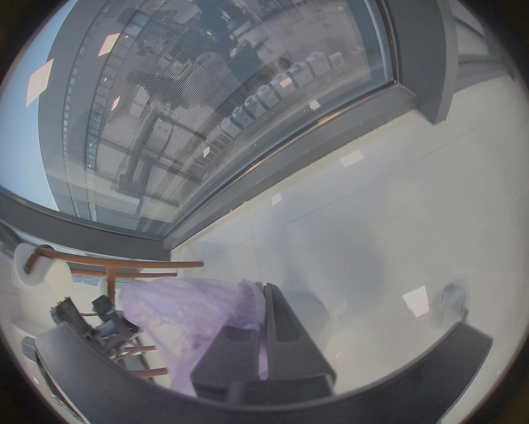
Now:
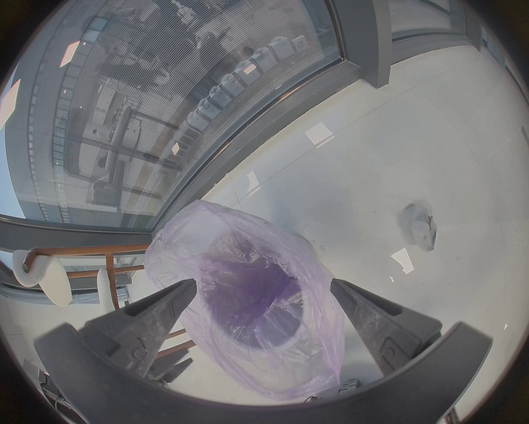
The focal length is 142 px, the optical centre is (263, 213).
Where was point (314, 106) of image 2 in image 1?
[357, 136]
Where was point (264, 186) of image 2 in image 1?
[285, 226]
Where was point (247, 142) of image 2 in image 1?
[272, 170]
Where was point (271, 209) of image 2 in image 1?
[288, 256]
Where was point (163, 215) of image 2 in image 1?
[178, 225]
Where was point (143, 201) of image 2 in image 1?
[160, 207]
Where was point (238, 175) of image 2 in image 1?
[258, 205]
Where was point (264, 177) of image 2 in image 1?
[286, 215]
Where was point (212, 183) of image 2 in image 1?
[229, 207]
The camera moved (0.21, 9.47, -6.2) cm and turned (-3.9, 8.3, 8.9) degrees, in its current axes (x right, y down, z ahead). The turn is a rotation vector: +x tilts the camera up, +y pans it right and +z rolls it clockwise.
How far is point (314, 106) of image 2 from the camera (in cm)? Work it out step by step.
Same point in image 1: (357, 136)
Lens distortion: too large to triangulate
Estimated depth: about 40.1 cm
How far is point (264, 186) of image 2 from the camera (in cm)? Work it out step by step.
Same point in image 1: (285, 226)
Lens distortion: small
With the camera's turn undone = (285, 226) rotated by (3.9, -8.3, -8.9) degrees = (265, 214)
Parallax in y = 214 - 186 = 28 px
Pixels from centre = 214 - 213 = 1 px
Depth = (focal length * move down - pixels from centre * move ahead) / parallax = (142 * 9.47 - 1 * (-6.2)) / 28 = (1344.74 - (-6.2)) / 28 = 1350.94 / 28 = 48.2 cm
